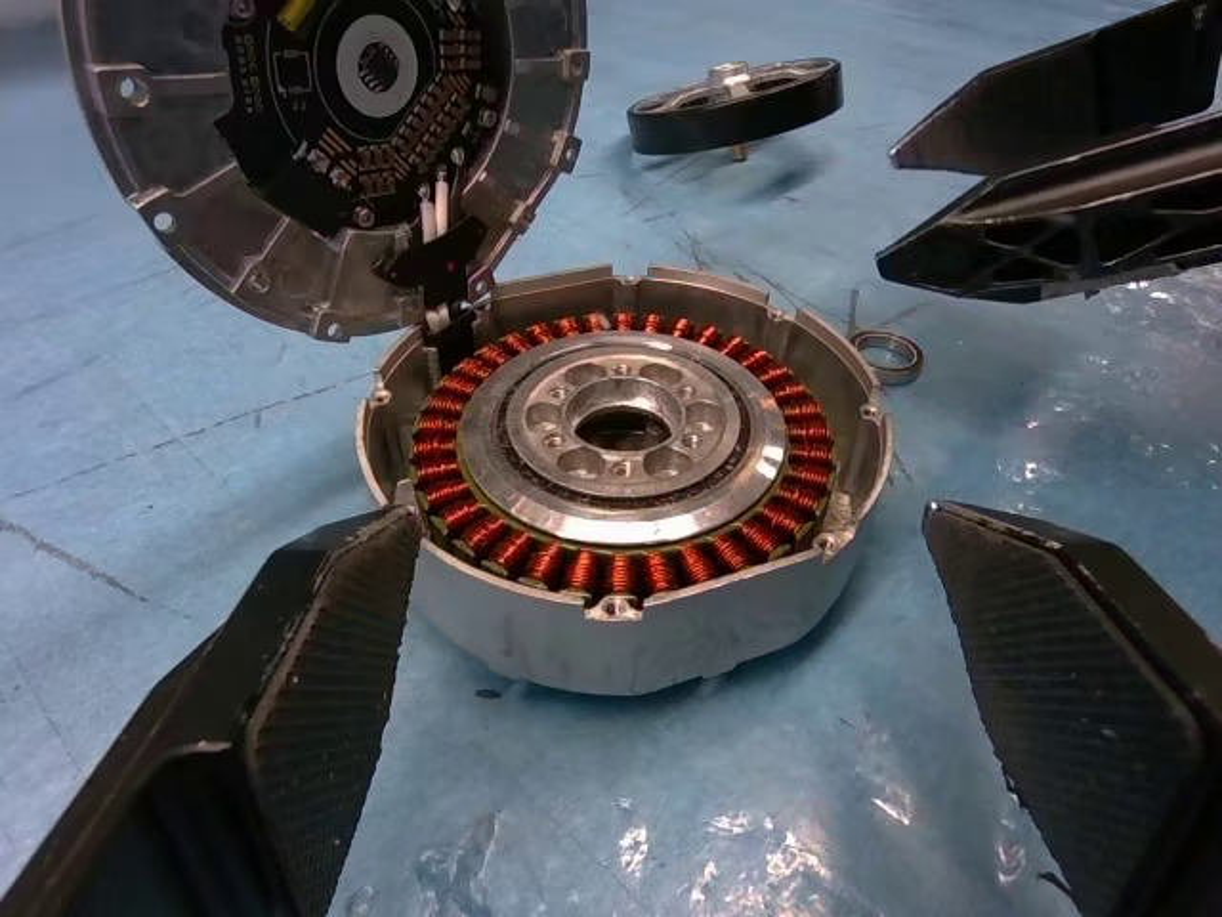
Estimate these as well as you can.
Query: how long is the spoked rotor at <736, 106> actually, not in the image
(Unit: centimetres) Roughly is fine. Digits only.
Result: 8
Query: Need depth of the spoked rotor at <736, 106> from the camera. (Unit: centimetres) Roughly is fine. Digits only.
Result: 26
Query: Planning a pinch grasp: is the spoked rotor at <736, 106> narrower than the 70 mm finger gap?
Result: yes
